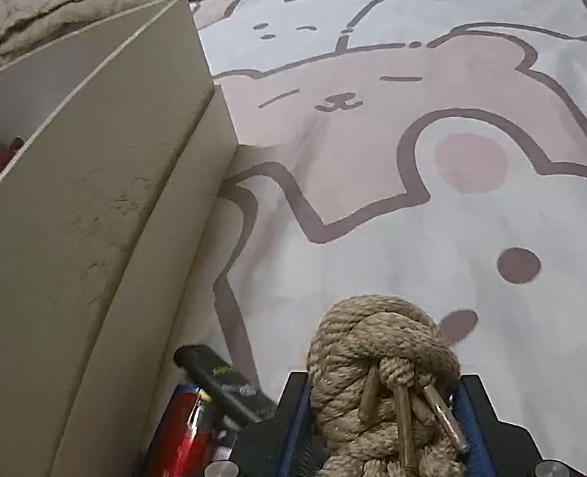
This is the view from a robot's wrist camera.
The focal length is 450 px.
Checking the box at x=37, y=280 against pixel x=393, y=5, the one with less depth is the box at x=37, y=280.
Pixel x=37, y=366 sits 0.13 m from the camera.
Pixel x=489, y=221 has a depth from the camera of 0.21 m.
Pixel x=86, y=34 sits 0.27 m from the camera.
Seen from the camera, of pixel x=440, y=9 and pixel x=338, y=467 the further one is pixel x=440, y=9.
From the viewpoint of this photo, pixel x=471, y=33 is 0.37 m away.
The 3D distance between pixel x=393, y=5 and the box at x=37, y=280 comes to 0.48 m.
